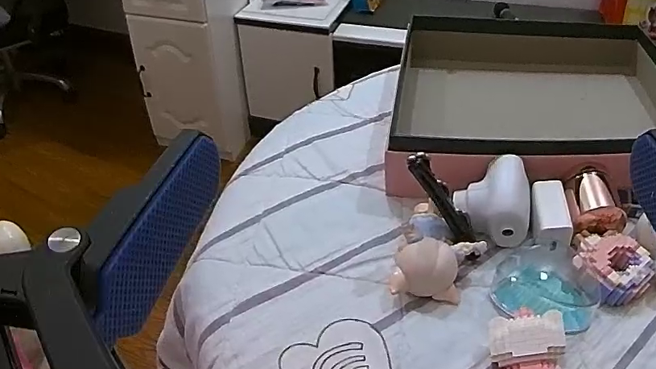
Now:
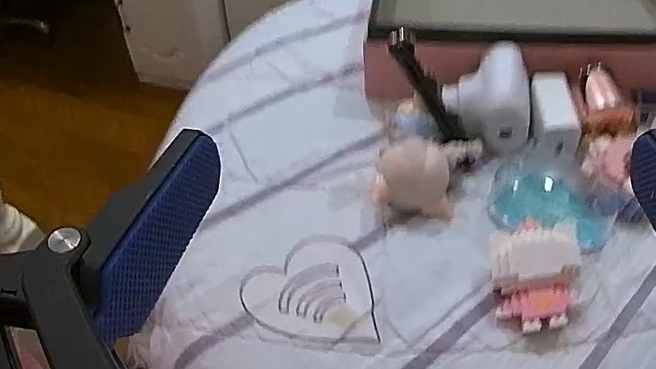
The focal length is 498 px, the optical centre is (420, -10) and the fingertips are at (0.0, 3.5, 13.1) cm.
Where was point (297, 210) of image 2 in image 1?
[326, 295]
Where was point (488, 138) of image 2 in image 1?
[492, 235]
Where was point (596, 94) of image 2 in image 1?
[589, 196]
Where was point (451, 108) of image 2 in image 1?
[460, 209]
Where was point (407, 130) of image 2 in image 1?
[422, 231]
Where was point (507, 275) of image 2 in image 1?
[503, 353]
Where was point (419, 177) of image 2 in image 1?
[432, 272]
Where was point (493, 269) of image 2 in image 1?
[491, 348]
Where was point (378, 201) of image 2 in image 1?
[396, 290]
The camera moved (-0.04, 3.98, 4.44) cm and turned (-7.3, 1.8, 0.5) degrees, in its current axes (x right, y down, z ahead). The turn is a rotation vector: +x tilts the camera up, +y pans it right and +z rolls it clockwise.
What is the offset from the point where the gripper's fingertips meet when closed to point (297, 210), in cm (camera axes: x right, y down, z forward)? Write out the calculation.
In image 1: (326, 295)
Lens distortion: too large to triangulate
Depth by eye ~ 24.6 cm
Right of the camera ~ -6.7 cm
Down from the camera ~ 12.0 cm
Offset = (right, down, depth) - fingertips = (-6.7, 12.0, 24.6) - (0.0, 3.5, 13.1) = (-6.7, 8.5, 11.5) cm
Between the fingers? no
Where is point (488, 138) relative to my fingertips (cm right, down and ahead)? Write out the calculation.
In image 1: (492, 235)
Lens distortion: too large to triangulate
Depth by eye ~ 29.2 cm
Right of the camera ~ 4.1 cm
Down from the camera ~ 9.0 cm
Offset = (right, down, depth) - fingertips = (4.1, 9.0, 29.2) - (0.0, 3.5, 13.1) = (4.1, 5.5, 16.1) cm
Between the fingers? no
